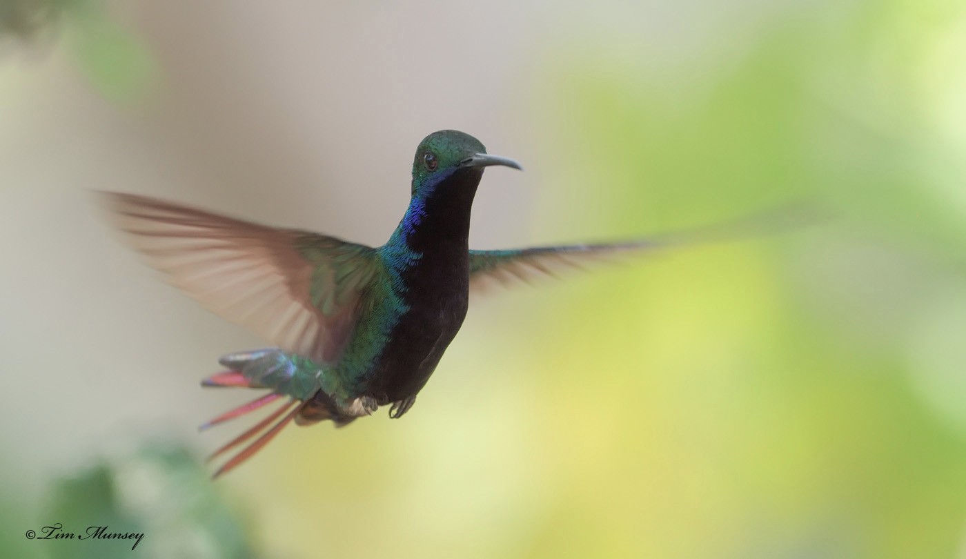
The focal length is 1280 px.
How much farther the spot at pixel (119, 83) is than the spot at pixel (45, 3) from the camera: 2.6 in.
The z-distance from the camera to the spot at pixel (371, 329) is 11.4 in.
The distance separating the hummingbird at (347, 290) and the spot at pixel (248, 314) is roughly 1.0 in.
